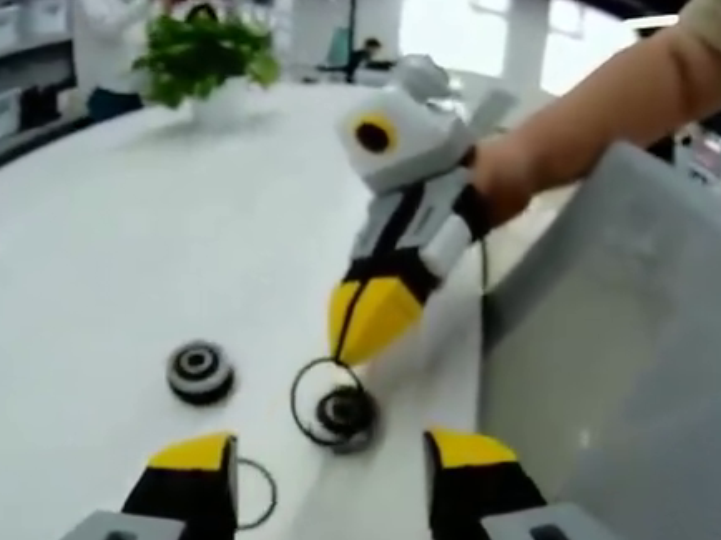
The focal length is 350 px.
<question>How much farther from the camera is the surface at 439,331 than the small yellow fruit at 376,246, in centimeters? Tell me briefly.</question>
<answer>I'd need a view that shows the small yellow fruit, and this one doesn't.</answer>
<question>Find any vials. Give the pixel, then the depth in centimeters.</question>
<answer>I can't spot any vials.</answer>
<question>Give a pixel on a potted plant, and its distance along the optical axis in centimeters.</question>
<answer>203,50, 59.7 centimeters</answer>
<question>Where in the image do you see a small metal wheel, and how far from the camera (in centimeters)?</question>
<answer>344,421, 17.9 centimeters</answer>
